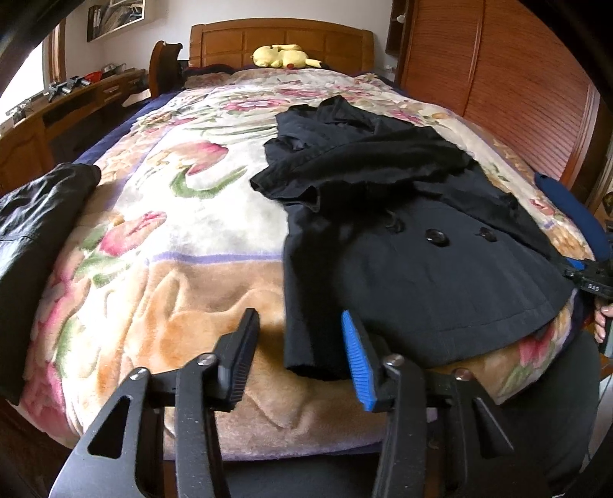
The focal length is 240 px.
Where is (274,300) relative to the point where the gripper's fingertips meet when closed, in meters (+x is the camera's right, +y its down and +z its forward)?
(-0.016, -0.008, 0.015)

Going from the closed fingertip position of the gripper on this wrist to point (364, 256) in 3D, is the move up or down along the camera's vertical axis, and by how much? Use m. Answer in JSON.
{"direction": "up", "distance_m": 0.036}

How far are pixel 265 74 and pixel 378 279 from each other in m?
1.517

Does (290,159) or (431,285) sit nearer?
(431,285)

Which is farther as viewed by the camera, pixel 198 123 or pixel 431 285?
pixel 198 123

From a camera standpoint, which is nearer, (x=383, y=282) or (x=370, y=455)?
(x=370, y=455)

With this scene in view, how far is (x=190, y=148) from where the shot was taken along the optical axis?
354 millimetres

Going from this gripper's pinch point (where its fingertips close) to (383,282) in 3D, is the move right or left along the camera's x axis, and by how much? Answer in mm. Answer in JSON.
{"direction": "right", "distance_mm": 57}

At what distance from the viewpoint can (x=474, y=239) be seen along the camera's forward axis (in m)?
0.212

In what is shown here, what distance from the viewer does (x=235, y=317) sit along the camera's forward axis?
12.9 cm

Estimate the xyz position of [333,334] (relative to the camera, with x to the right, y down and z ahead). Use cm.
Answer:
(1.6, 3.7, 10.8)

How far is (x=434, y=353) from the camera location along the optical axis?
113 mm

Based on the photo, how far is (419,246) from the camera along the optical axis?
195 mm

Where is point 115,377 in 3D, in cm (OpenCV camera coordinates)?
(-10.7, 6.9, 9.2)

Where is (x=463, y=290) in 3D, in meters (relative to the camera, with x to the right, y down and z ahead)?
(0.128, 0.026, 0.153)

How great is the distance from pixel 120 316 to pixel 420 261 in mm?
233

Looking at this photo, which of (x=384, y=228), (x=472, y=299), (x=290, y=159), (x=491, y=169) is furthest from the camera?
(x=491, y=169)

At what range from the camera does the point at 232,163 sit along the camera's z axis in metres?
0.309

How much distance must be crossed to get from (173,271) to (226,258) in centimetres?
4.3

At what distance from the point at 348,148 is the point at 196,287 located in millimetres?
235

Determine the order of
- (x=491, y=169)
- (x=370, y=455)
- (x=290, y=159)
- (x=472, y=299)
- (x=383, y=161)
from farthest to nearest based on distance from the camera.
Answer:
(x=491, y=169) → (x=383, y=161) → (x=290, y=159) → (x=472, y=299) → (x=370, y=455)

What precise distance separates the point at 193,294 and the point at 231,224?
96 millimetres

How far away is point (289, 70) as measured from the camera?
116.3cm

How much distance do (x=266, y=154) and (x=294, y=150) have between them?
0.041 meters

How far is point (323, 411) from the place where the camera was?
98 mm

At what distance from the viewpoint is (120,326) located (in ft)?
0.396

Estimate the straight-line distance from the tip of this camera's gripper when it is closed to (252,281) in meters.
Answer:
0.046
